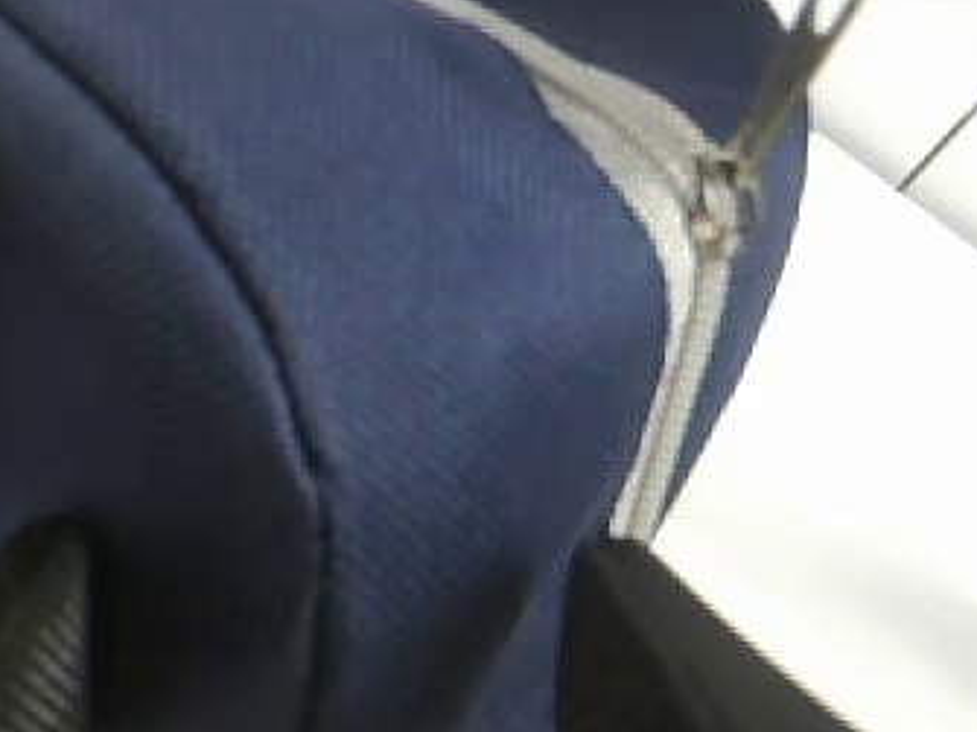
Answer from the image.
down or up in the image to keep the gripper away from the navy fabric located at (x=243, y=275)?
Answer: down
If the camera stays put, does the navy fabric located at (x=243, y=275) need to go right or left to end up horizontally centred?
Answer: right
